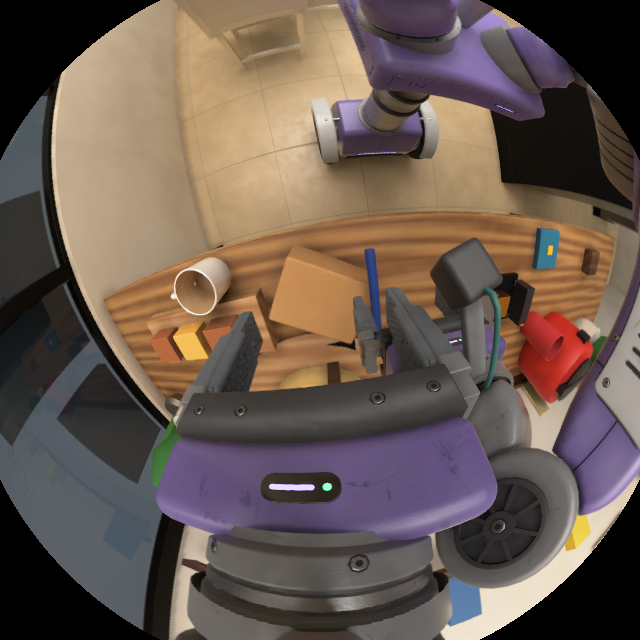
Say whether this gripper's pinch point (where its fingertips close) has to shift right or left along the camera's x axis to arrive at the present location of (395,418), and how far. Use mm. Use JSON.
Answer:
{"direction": "right", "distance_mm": 20}

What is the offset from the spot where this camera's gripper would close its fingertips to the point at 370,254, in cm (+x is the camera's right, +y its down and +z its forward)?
(7.2, -9.1, 14.0)

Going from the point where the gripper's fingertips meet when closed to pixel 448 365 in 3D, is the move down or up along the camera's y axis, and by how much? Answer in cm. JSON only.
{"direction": "down", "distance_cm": 2.0}

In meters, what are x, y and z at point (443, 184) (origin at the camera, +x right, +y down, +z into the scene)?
(0.752, -0.825, 0.979)

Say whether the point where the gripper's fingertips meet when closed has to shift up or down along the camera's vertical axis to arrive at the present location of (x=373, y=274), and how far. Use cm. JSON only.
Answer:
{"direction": "up", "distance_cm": 6.5}

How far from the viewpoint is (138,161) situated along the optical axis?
1.714 ft

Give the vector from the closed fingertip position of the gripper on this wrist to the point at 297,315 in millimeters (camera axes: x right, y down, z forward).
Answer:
(-38, -5, 211)

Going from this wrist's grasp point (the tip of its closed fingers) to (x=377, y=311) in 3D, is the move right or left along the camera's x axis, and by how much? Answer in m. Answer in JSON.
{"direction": "right", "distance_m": 0.094}

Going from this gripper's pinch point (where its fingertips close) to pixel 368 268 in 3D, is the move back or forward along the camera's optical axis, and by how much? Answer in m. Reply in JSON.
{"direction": "forward", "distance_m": 0.154}

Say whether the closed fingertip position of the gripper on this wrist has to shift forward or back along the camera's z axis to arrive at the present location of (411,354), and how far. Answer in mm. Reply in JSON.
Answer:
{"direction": "back", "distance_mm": 53}

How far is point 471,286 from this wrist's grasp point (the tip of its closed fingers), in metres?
0.103

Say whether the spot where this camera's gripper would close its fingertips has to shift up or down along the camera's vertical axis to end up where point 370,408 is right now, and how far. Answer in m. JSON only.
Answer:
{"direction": "down", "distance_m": 0.028}

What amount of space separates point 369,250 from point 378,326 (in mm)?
131

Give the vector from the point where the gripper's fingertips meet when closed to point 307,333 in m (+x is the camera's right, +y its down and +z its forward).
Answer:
(-0.029, 0.034, 0.344)

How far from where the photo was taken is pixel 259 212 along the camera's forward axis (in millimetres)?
1104

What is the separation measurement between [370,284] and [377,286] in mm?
12

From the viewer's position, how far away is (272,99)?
0.730m

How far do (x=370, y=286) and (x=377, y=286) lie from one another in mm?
11

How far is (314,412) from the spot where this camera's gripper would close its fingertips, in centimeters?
10.0

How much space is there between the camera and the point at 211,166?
931 mm
